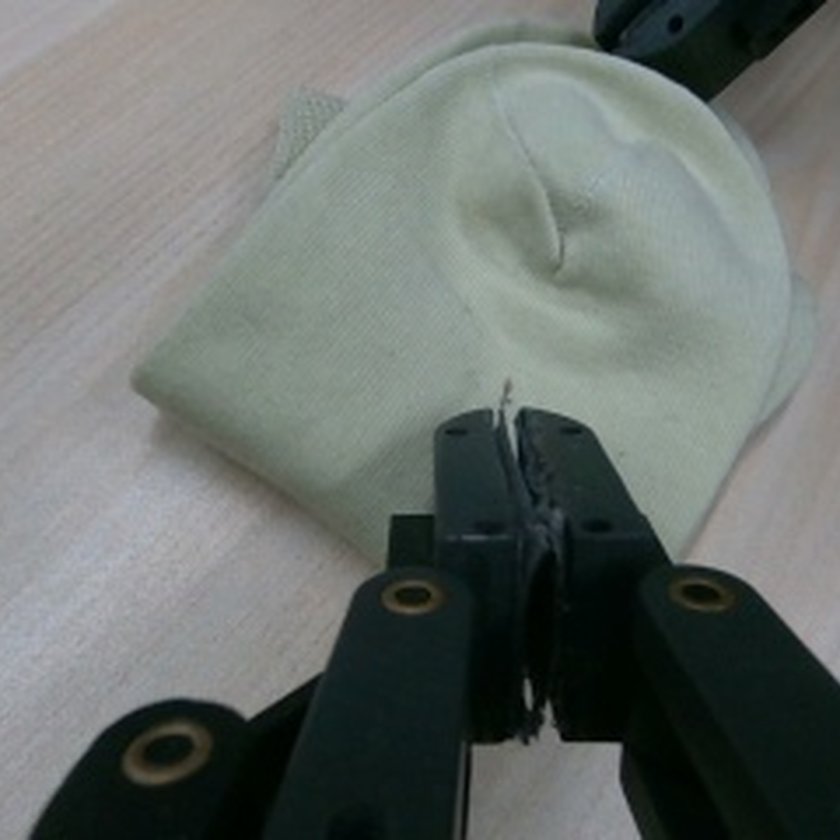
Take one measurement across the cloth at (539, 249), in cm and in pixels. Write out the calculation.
True size ≈ 8.7 cm
Endpoints: (350, 539), (655, 73)
Size in pixels = √((655 - 350)² + (539 - 73)²) = 557 px
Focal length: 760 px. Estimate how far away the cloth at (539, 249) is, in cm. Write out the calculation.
Distance from the camera = focal length × true size / size in pixels = 760 × 8.7 / 557 = 11.9 cm
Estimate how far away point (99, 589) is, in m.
0.108
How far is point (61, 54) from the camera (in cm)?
14.2
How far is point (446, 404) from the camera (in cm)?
10.0
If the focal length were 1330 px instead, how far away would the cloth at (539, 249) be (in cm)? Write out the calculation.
Distance from the camera = focal length × true size / size in pixels = 1330 × 8.7 / 557 = 20.8 cm
